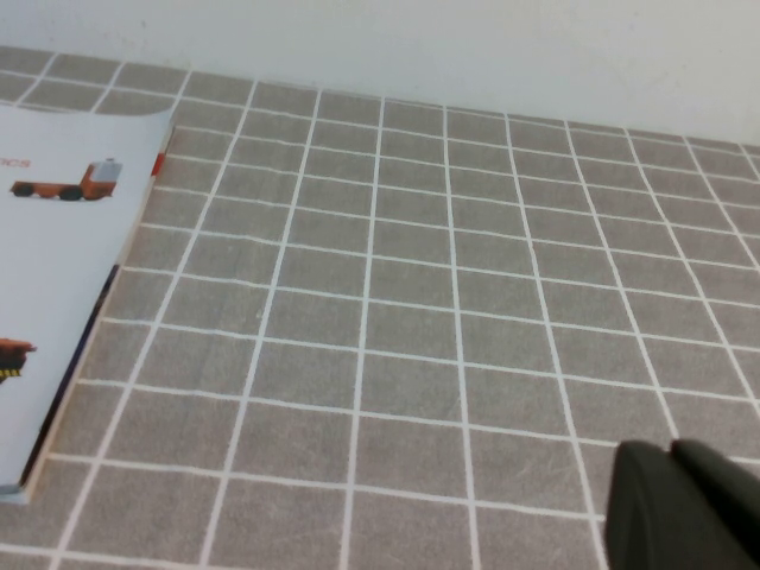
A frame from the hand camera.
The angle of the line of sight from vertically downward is 51°.
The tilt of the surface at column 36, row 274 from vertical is 90°.
